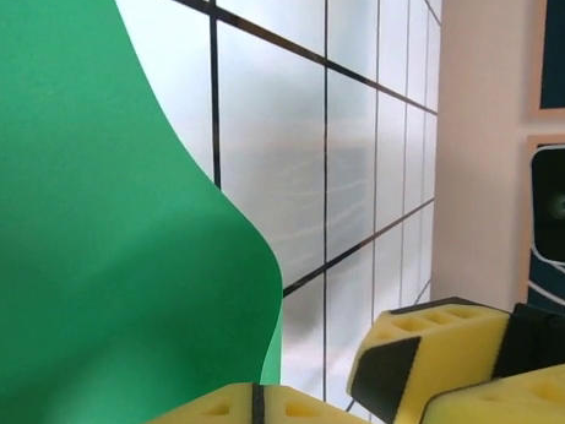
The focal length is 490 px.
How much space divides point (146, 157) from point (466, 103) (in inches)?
23.22

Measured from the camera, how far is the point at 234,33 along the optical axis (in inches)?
6.23

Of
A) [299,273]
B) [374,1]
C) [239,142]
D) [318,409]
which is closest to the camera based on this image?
[318,409]

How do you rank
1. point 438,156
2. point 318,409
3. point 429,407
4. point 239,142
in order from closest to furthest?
1. point 318,409
2. point 429,407
3. point 239,142
4. point 438,156

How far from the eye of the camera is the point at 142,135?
11.0 cm

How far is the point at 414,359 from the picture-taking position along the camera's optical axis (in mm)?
149

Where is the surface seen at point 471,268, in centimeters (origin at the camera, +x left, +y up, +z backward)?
(-24.4, -7.5, -64.2)

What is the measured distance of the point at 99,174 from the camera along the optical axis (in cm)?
9.9

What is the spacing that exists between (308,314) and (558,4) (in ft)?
1.810

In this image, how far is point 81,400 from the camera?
9.6 centimetres

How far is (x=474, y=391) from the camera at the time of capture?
114 millimetres

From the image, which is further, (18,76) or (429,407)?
(429,407)

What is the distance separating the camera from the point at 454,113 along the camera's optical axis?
0.630m

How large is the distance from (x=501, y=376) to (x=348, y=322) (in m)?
0.128

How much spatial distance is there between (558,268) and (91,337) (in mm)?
636

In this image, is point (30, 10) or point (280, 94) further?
point (280, 94)

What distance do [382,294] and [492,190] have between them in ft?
1.068

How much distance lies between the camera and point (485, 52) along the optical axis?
24.18 inches

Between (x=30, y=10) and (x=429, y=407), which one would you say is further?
(x=429, y=407)

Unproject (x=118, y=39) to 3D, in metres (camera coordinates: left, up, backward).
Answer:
(0.035, 0.037, -0.104)

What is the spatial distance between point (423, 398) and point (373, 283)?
0.630ft

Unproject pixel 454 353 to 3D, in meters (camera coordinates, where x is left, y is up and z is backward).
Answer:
(-0.055, -0.046, -0.157)

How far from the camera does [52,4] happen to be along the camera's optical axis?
0.291ft
